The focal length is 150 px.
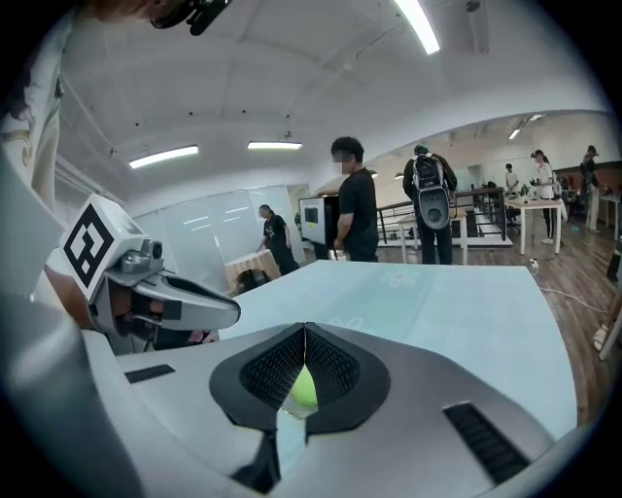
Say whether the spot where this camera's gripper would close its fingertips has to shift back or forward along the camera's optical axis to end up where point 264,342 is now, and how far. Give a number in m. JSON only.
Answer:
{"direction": "back", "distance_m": 0.033}

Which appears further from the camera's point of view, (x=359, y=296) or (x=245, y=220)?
(x=245, y=220)

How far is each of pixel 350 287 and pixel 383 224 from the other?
3140 mm

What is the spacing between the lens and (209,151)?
2.49 meters

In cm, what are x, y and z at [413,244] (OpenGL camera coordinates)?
(219.8, 10.0, -274.5)

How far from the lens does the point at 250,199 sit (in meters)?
3.11

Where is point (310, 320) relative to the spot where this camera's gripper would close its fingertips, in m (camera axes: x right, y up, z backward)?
(0.008, -0.180, -0.346)

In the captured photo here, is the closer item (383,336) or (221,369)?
(221,369)

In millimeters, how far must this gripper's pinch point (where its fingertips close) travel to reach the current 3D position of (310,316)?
410

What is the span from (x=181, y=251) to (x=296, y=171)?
3.37 m

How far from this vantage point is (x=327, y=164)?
359.4 centimetres

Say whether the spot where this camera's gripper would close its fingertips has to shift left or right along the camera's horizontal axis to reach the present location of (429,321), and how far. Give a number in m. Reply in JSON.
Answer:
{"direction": "right", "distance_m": 0.307}

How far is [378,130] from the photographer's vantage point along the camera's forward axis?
240.9 cm

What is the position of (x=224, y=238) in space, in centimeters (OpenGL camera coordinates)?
(-178.7, 22.1, -282.3)

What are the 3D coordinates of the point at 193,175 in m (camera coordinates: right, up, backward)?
(-2.415, 1.534, -2.385)

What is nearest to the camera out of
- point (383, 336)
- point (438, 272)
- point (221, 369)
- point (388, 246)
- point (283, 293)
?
point (221, 369)

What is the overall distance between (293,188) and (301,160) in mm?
877

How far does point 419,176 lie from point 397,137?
1792 millimetres

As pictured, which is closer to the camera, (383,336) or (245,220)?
(383,336)

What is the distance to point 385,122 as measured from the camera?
2230mm

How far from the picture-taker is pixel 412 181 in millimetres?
1413

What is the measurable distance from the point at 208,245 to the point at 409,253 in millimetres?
3960

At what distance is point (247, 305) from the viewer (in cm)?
66.5

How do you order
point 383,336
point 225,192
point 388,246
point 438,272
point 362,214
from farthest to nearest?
point 388,246 > point 225,192 > point 362,214 > point 438,272 > point 383,336

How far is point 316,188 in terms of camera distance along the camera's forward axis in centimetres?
411.7

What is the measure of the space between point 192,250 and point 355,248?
117.48 inches

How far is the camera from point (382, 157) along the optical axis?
107.95 inches
